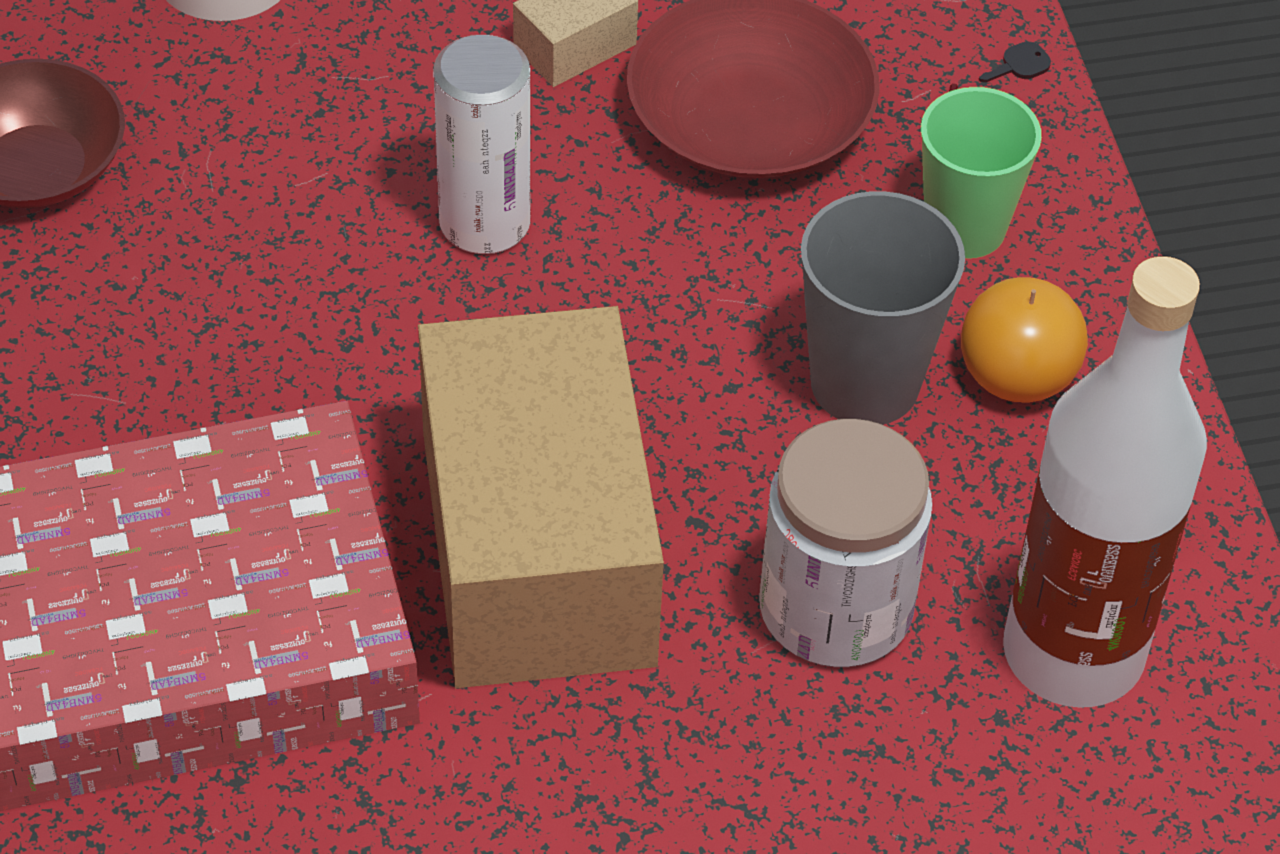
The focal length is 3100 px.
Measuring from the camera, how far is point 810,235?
166.9 centimetres

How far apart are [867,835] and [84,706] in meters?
0.399

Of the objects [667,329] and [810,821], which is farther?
[667,329]

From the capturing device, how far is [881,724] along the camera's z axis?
161.2cm

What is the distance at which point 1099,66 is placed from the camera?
10.336ft

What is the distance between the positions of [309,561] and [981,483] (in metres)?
0.378

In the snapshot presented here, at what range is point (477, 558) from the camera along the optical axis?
1.551m

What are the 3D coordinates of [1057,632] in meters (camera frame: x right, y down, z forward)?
(0.212, 0.105, 1.576)

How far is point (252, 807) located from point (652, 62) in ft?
1.789

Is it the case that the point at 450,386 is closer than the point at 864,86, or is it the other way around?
the point at 450,386

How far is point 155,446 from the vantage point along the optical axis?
1635mm

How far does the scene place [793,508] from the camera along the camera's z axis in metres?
1.550

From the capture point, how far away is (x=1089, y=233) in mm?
1822

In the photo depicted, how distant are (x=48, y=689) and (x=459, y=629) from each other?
0.207 meters

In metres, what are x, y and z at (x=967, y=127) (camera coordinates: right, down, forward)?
(0.190, -0.173, 1.793)

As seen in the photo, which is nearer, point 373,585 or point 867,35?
point 373,585

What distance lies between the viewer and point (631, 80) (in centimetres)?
183.9
